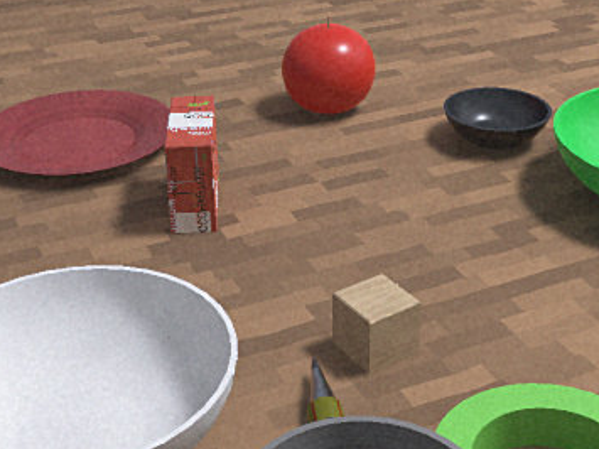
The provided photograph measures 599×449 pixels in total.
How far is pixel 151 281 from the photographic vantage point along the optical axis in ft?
1.834

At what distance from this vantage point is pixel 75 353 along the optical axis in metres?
0.563

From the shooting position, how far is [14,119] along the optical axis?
832 mm

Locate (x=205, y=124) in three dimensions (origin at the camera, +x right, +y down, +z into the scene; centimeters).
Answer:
(-6.3, -6.7, 69.0)

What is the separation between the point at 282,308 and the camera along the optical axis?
0.619 meters

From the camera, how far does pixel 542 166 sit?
2.535 ft

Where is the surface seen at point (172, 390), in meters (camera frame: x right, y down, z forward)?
(-0.066, 0.086, 0.540)

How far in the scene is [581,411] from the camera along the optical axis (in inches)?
19.67

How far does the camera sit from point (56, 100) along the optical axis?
86.1cm

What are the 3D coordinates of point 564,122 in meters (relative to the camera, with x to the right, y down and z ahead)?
(0.193, -0.074, 0.750)

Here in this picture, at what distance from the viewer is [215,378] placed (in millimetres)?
520

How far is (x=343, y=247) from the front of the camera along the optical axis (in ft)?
2.222
